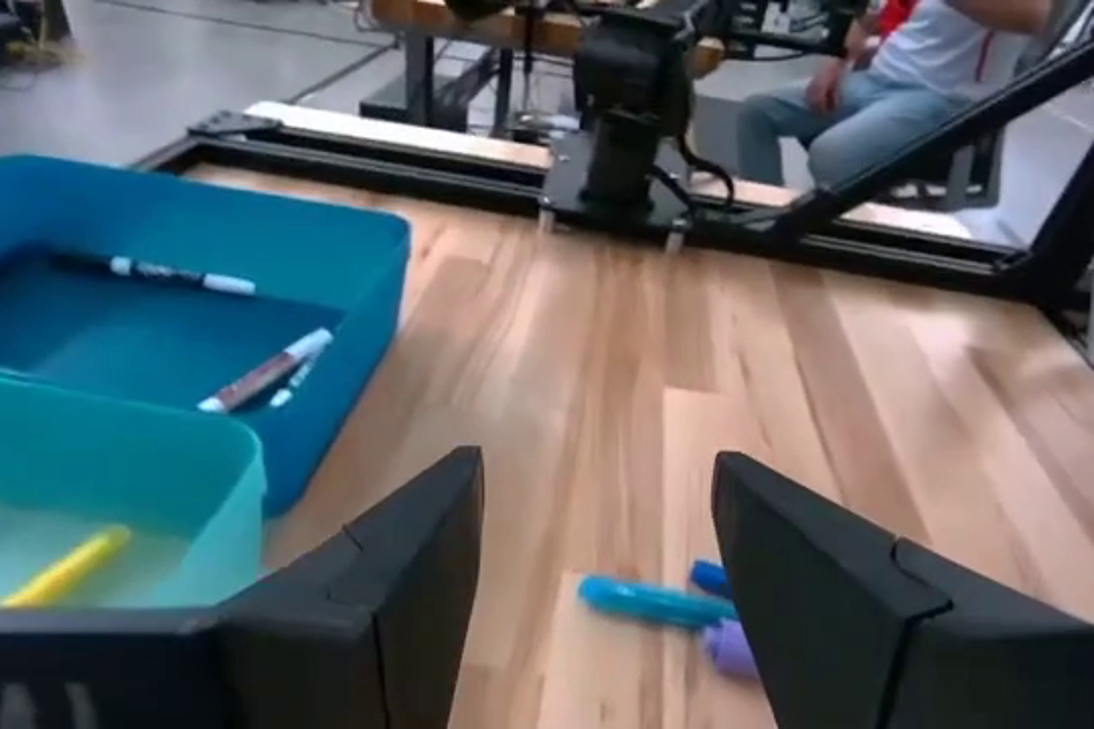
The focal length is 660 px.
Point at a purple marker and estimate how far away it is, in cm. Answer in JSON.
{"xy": [724, 636], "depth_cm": 25.2}
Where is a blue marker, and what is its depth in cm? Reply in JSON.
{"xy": [653, 604], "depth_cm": 26.7}
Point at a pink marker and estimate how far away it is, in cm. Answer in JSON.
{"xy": [238, 393], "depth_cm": 32.7}
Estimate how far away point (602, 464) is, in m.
0.34
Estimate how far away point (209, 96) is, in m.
2.88
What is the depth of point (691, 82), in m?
0.49
